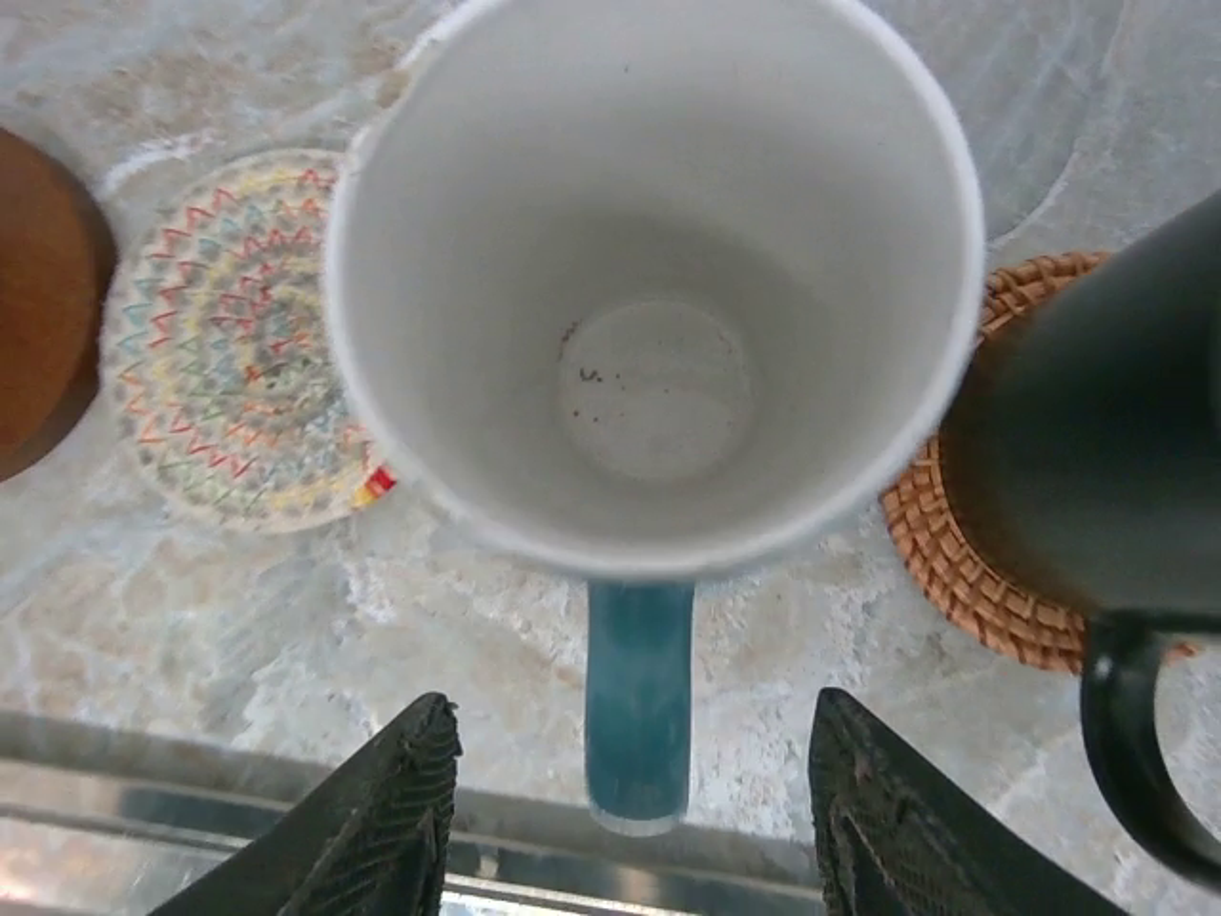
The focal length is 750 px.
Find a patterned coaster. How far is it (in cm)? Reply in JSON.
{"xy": [220, 344], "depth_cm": 20.3}
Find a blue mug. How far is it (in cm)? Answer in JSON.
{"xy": [661, 287], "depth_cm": 18.5}
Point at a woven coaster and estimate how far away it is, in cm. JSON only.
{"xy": [973, 575], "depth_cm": 18.5}
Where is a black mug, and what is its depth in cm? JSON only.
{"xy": [1099, 441], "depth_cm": 11.9}
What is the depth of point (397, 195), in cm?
9.8
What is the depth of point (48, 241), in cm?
20.4
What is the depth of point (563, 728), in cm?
19.5
